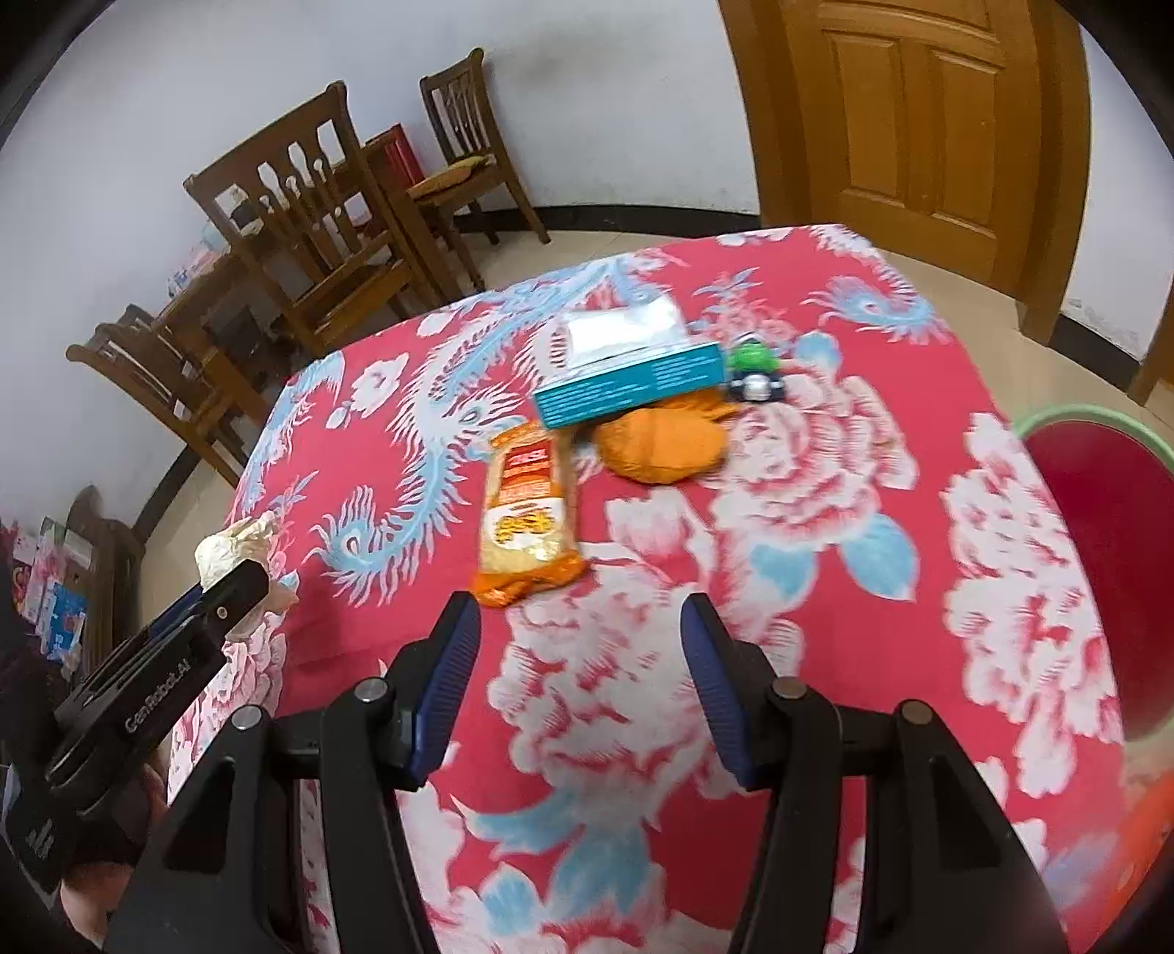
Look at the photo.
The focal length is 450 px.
Tell me how far into the scene the orange rice-cracker packet sits, measured from the camera. Measure in cm. Roughly is fine. Answer: 19
how wide would u say the orange rice-cracker packet is
Measure in cm. Roughly is fine. Answer: 4
